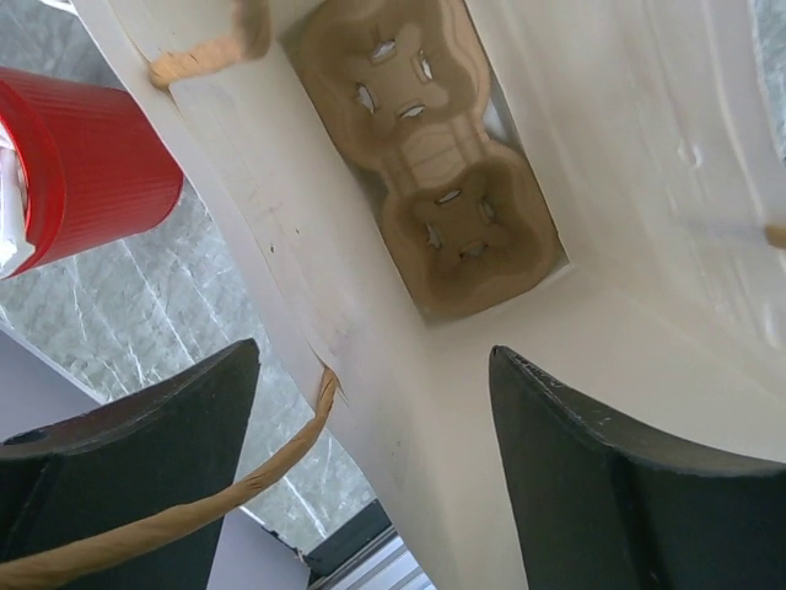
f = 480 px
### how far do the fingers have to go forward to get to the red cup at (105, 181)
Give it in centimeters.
Approx. 14.0 cm.

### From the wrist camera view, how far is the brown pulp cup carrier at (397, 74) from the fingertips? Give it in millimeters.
Around 228 mm to the brown pulp cup carrier at (397, 74).

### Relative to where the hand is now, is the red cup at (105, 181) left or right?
Left, I think.

